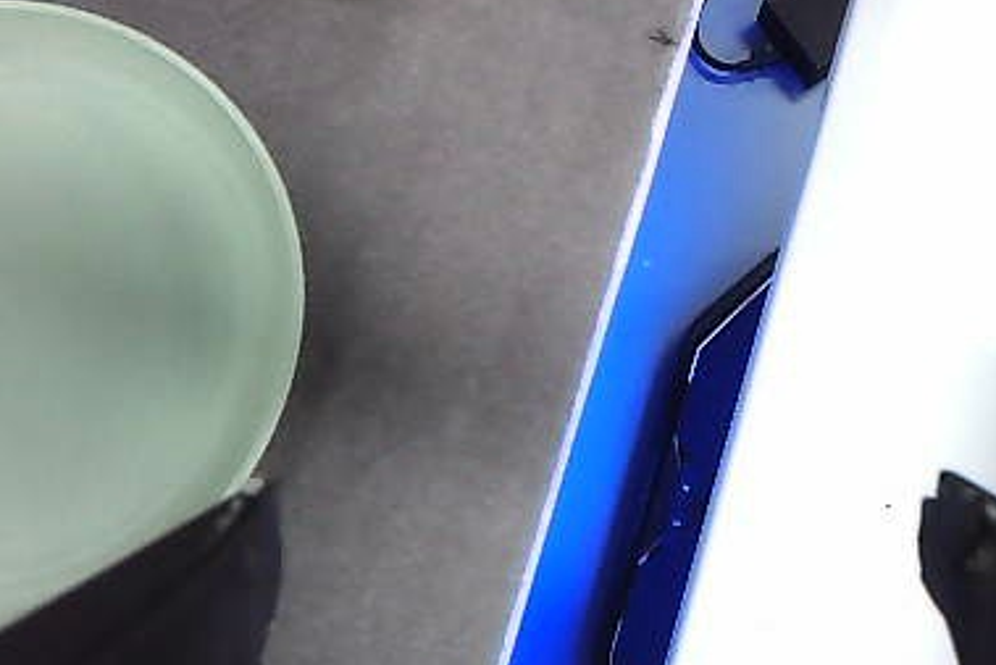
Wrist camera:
Check whether the green plate at 27,279 lies right of the TCP. (yes/no)
Answer: No.
i need the depth for the green plate at 27,279
Answer: 38.0 centimetres.
